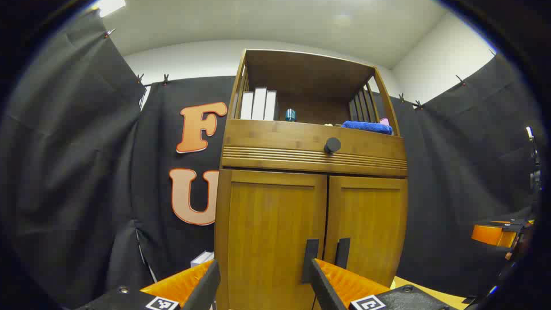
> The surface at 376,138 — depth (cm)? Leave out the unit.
51.1
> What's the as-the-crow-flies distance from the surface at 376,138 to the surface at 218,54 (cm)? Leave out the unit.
201.4
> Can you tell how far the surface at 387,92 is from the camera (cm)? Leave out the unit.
61.1
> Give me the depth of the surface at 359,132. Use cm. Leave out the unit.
51.6
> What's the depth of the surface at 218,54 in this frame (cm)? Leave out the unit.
174.1
